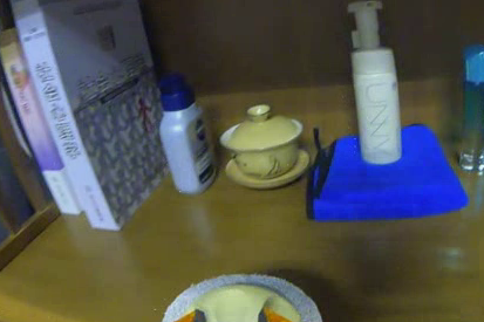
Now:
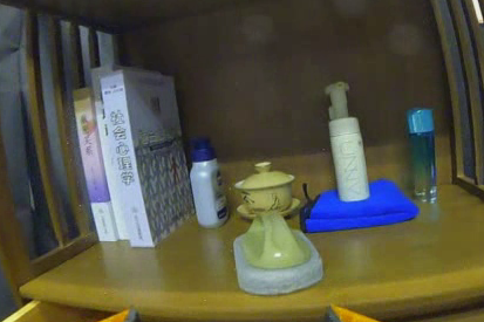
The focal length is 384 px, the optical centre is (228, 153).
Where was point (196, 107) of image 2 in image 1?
[174, 23]
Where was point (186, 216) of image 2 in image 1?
[163, 176]
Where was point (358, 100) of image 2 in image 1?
[393, 17]
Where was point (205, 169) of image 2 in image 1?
[179, 120]
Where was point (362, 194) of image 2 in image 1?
[392, 155]
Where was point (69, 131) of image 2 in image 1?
out of view
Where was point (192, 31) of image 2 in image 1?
out of view
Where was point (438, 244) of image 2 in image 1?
out of view
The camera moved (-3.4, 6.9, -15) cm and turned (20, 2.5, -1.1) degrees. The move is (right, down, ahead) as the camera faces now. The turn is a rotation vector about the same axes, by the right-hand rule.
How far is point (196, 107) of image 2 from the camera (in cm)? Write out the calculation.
Same point in image 1: (174, 23)
Lens distortion: too large to triangulate
Estimated depth ≈ 63.1 cm
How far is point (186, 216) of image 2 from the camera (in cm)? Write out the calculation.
Same point in image 1: (163, 176)
Lens distortion: too large to triangulate
Estimated depth ≈ 57.3 cm
